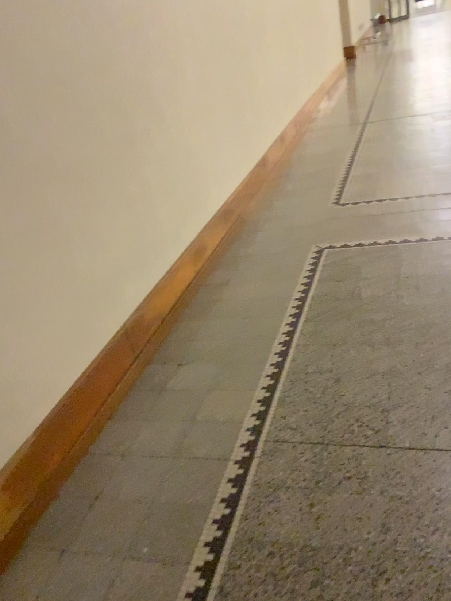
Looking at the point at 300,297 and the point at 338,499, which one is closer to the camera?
the point at 338,499

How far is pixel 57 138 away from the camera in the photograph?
2099 mm

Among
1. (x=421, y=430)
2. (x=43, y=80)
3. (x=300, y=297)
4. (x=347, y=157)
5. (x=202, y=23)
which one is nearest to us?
(x=421, y=430)

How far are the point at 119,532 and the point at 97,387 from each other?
0.66 m

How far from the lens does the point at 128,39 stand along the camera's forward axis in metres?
2.61

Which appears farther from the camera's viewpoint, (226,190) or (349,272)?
(226,190)

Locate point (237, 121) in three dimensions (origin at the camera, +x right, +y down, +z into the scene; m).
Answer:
(0.09, -1.28, 4.14)

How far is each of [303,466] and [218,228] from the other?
2.09 m

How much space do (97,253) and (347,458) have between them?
1240 mm

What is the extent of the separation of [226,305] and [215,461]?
1128 mm

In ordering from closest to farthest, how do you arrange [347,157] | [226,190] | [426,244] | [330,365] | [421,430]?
[421,430] < [330,365] < [426,244] < [226,190] < [347,157]

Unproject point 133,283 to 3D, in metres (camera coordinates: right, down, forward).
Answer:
(-0.41, -0.08, 2.61)

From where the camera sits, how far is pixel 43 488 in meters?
1.89

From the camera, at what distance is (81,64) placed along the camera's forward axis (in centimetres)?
226

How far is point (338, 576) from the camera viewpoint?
146 cm

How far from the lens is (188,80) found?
3276 millimetres

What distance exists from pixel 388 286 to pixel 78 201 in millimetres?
1494

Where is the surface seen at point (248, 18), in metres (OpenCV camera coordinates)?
(0.18, -2.18, 4.48)

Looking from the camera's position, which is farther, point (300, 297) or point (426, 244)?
point (426, 244)

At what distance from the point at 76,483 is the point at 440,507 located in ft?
3.81

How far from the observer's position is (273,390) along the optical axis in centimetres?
223

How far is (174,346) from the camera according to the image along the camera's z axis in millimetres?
2666

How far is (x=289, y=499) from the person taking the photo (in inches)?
67.6
